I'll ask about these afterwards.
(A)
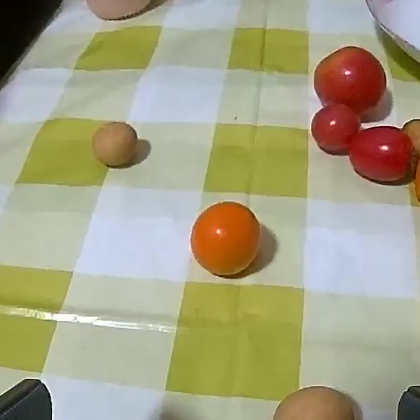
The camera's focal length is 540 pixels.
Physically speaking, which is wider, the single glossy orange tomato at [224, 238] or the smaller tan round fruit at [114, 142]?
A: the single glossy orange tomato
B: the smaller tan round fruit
A

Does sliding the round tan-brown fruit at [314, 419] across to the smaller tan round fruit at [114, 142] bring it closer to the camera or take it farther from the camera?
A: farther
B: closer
A

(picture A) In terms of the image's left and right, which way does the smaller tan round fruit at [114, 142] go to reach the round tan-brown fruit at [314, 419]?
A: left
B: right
B

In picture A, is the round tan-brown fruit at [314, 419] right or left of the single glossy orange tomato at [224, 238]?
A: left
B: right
B

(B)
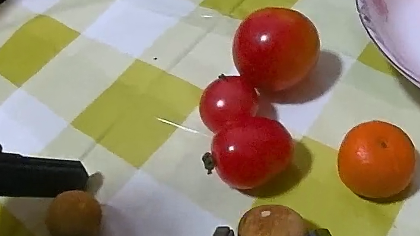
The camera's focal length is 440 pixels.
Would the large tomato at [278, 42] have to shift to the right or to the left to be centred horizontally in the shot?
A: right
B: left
B

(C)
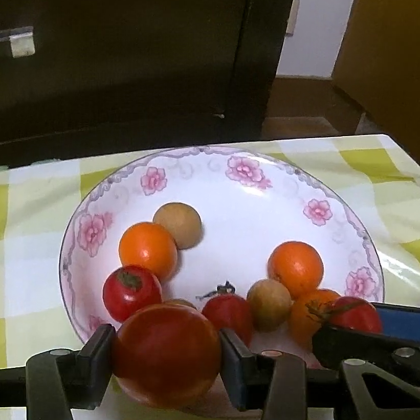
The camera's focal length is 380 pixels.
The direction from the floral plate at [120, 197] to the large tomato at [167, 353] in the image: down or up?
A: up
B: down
B

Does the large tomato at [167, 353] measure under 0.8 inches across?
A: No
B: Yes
A

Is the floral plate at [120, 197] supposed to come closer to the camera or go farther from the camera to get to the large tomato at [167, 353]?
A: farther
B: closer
B

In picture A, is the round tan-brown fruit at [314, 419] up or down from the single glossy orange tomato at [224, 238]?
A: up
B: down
B

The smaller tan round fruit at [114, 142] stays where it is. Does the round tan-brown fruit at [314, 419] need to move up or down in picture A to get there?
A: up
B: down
A

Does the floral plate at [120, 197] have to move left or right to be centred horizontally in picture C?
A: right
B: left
A

